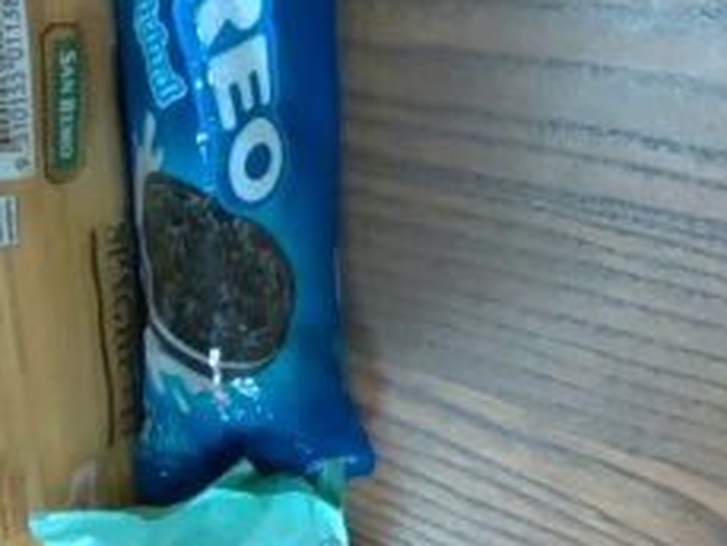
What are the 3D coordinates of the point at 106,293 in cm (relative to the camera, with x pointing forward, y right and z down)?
(24.5, -5.9, 0.5)

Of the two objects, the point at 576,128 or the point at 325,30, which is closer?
the point at 325,30

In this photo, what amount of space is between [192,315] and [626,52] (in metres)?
0.118

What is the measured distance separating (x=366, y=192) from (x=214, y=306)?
52 mm

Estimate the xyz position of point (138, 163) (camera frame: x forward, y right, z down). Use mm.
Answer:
(232, -49, -24)

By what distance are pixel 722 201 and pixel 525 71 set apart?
5.9 cm

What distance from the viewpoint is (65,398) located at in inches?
9.57

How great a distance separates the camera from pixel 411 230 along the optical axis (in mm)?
260

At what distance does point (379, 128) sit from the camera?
25.3cm

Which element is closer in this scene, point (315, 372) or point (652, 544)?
point (315, 372)

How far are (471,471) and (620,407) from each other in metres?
0.044

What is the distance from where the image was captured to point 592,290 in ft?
0.853

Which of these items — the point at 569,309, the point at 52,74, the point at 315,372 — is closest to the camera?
the point at 52,74

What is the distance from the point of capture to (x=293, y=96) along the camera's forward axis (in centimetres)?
22.5

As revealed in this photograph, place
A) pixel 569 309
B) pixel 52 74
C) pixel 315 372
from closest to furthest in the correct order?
pixel 52 74 → pixel 315 372 → pixel 569 309

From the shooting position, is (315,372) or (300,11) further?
(315,372)

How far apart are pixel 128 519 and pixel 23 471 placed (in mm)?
26

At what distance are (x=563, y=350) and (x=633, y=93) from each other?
0.068 metres

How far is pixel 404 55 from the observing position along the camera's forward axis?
248 mm

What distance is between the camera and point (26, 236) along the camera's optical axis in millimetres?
225

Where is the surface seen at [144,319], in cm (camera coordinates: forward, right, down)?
(24.9, -5.1, 1.1)

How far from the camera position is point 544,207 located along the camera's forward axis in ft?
0.838

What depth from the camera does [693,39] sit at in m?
0.240
